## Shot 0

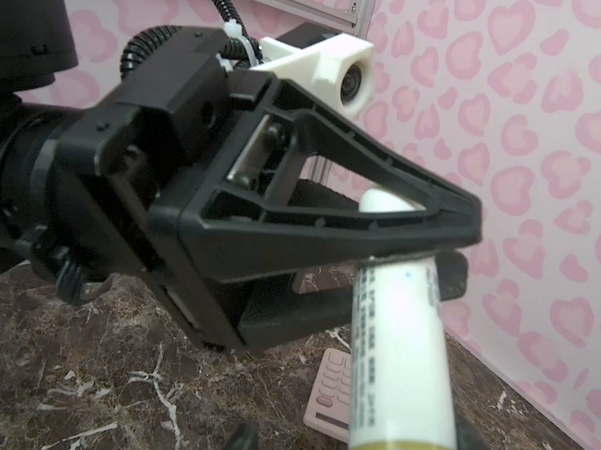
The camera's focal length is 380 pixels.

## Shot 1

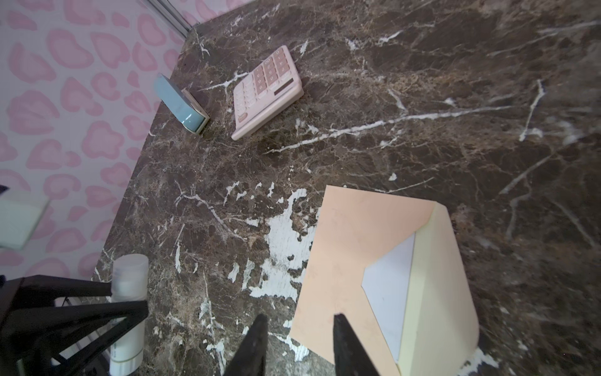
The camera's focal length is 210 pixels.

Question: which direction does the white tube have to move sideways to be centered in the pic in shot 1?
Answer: right

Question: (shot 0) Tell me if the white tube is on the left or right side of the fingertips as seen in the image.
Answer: right

